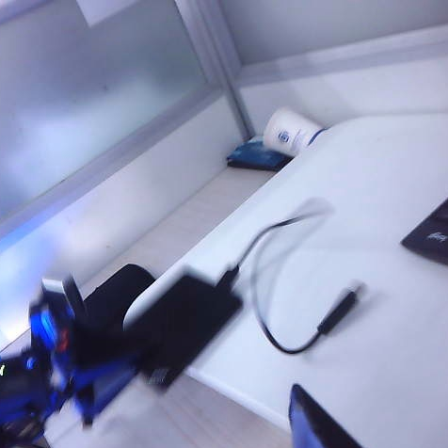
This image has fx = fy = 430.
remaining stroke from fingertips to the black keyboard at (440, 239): 23.9 centimeters
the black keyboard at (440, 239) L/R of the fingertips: Right
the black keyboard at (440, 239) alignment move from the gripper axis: Right: 22.5 centimeters; down: 11.5 centimeters
